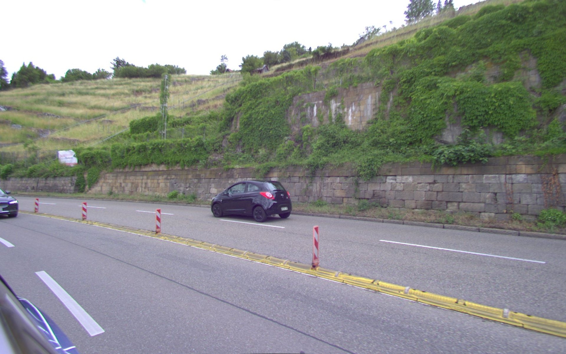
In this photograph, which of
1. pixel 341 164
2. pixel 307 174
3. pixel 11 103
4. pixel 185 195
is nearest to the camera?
pixel 341 164

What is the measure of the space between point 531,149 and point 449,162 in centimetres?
217

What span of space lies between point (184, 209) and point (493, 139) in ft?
46.7

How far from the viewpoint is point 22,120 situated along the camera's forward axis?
171 feet

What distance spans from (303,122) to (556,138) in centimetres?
983

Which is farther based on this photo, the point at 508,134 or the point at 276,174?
the point at 276,174

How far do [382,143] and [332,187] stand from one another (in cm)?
266

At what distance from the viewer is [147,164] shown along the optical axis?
2139cm

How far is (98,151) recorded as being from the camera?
86.7 ft

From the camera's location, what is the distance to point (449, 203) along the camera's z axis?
31.6ft

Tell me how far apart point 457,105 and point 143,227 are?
11490 mm

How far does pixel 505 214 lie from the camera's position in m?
8.61

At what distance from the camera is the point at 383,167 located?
36.2ft

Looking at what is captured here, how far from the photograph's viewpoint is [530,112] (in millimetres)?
9189

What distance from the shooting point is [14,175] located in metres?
31.1

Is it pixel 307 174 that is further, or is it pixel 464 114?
pixel 307 174

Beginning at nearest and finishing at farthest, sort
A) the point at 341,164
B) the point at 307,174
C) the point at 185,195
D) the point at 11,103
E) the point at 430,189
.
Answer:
1. the point at 430,189
2. the point at 341,164
3. the point at 307,174
4. the point at 185,195
5. the point at 11,103

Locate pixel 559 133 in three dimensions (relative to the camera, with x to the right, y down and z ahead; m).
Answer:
(8.10, -1.20, 8.49)

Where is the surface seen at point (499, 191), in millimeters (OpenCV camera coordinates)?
(6563, 441, 8728)

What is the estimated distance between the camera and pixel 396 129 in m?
11.8

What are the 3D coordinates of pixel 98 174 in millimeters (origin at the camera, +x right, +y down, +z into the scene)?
(-15367, -104, 25094)

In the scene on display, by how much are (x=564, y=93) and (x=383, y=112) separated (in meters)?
5.77
